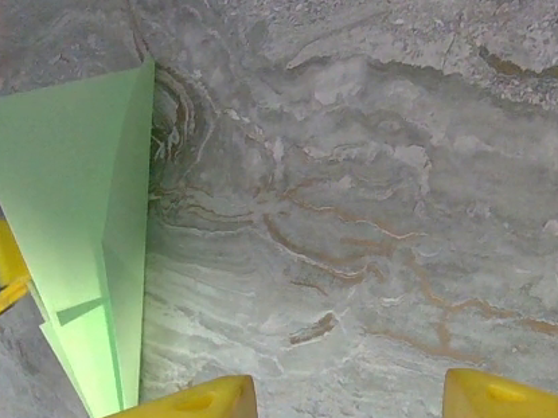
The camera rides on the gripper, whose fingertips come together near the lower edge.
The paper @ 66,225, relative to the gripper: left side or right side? Looks like left.
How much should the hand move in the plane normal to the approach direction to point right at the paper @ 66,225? Move 126 mm left and 39 mm down.
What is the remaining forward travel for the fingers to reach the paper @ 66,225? Around 139 mm to go.
